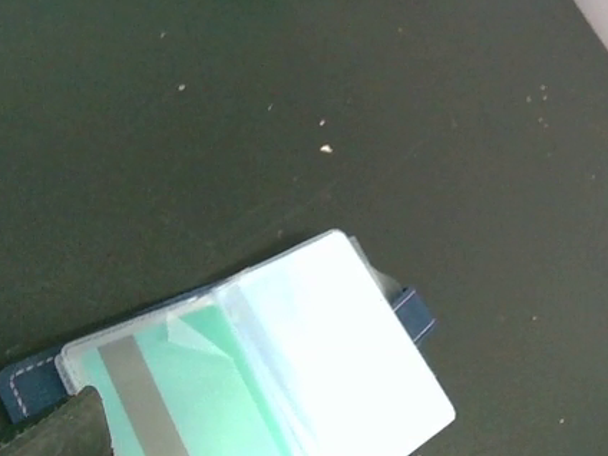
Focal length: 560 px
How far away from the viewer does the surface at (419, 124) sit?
About 36cm
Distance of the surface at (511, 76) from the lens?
About 46cm
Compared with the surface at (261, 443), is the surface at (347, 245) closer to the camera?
No
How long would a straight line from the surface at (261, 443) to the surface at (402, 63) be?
About 28cm
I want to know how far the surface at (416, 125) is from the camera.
About 36cm
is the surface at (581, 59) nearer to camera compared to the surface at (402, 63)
No
